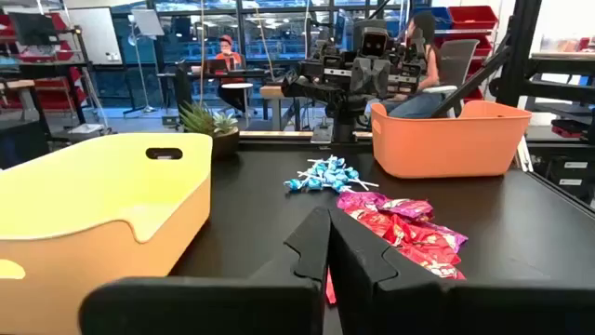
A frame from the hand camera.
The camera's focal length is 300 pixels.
Along the approach axis only, how far from the fingertips to the yellow bin at <106, 201>?
Answer:
29.1 centimeters more.
What side-to-side motion aligns the claw with the yellow bin at <106, 201>?
Answer:
29.0 centimeters to the left to line up with the yellow bin at <106, 201>.
